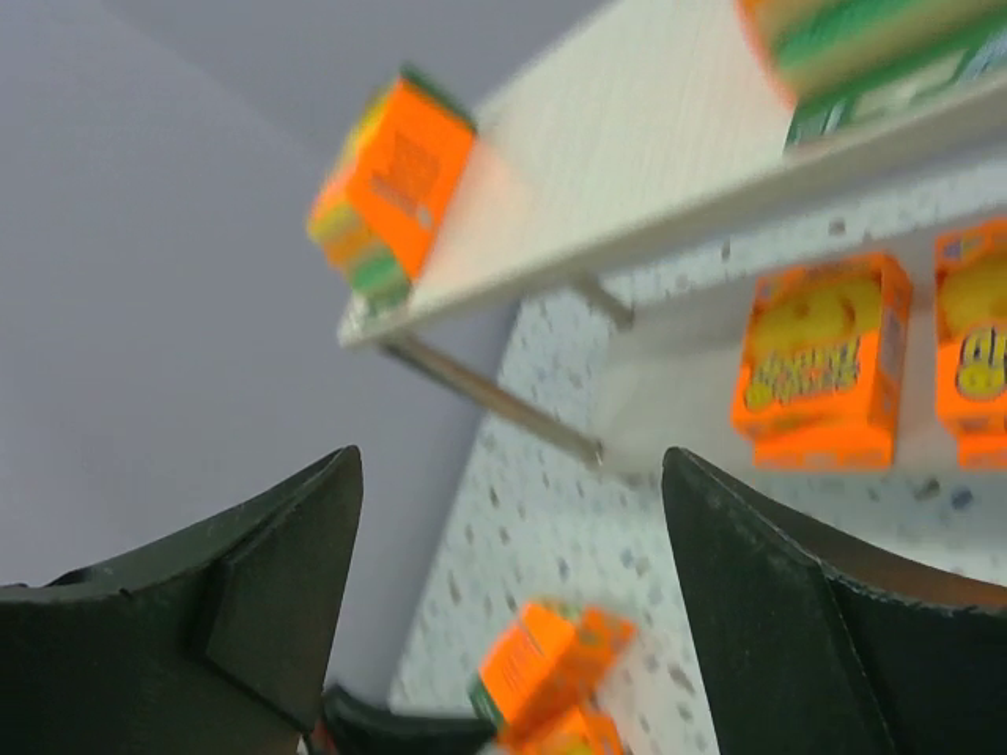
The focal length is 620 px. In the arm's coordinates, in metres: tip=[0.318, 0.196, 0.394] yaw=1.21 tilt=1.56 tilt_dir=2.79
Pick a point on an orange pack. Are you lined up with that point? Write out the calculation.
Orange pack: pixel (823, 353)
Going straight down, the gripper lands at: (987, 709)
Gap right in the image: about 0.014 m, ignoring height (the point only appears left of the landing spot because of the viewpoint)
Gap up in the image: about 0.210 m
Image right, in the arm's axes = (cos(yaw), sin(yaw)) = (cos(1.21), sin(1.21)) = (0.353, 0.936)
Image up, in the arm's axes = (-sin(yaw), cos(yaw)) = (-0.936, 0.353)
Move = gap right * image right + gap up * image up = 0.014 * (0.353, 0.936) + 0.210 * (-0.936, 0.353) = (-0.192, 0.087) m
Goal = tip + move = (0.318, 0.196) + (-0.192, 0.087) = (0.126, 0.283) m
Length of the move = sqrt((-0.192)^2 + 0.087^2) = 0.211 m
Lined up (within 0.02 m)? 0.211 >= 0.02, so no
